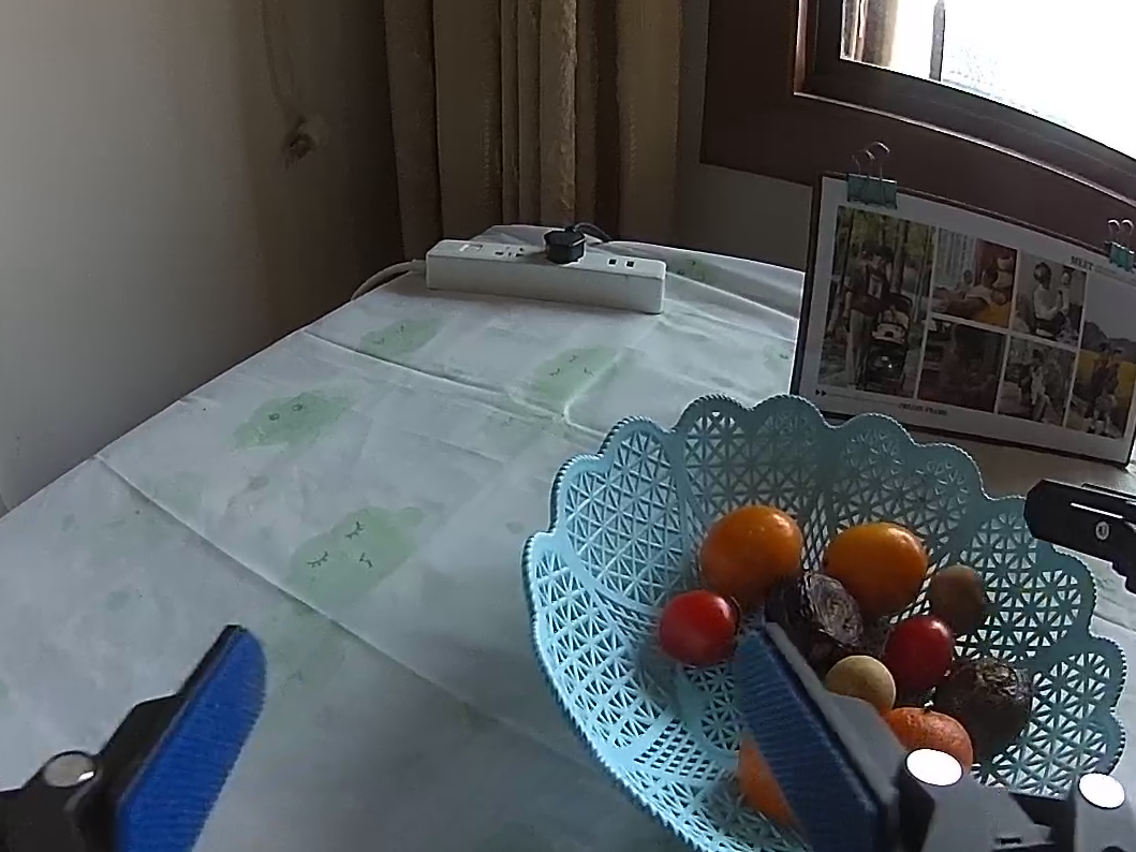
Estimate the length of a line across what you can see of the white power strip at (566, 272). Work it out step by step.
Actual span ~ 18.6 cm
Edge pixels: (426, 257), (663, 284)
Apparent span = sqrt((663 - 426)**2 + (284 - 257)**2) = 239 px
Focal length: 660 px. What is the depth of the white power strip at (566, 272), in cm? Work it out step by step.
Depth = focal length * actual span / apparent span = 660 * 18.6 / 239 = 51.4 cm
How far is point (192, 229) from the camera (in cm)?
63.7
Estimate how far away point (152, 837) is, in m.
0.065
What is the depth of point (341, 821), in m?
0.176
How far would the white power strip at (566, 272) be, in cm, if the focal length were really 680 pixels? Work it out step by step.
Depth = focal length * actual span / apparent span = 680 * 18.6 / 239 = 52.9 cm
